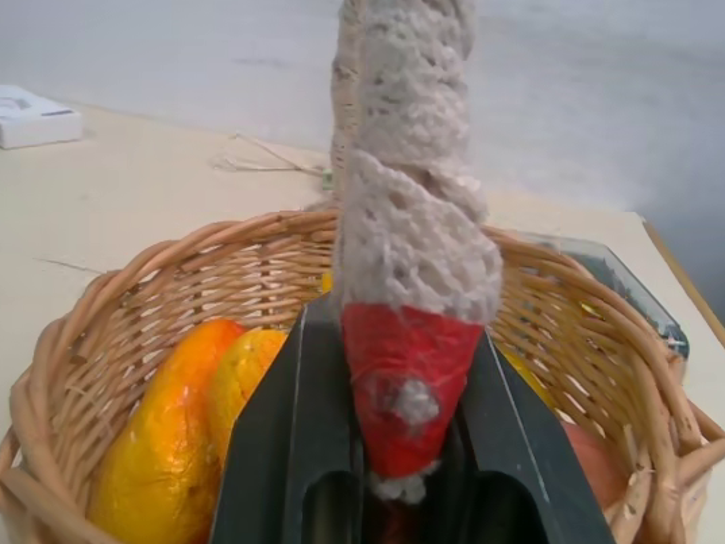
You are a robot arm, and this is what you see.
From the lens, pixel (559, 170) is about 27 in away.
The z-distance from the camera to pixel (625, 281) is 18 in.
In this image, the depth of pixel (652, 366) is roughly 7 in.
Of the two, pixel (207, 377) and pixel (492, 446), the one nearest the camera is pixel (492, 446).
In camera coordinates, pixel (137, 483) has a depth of 6 in.
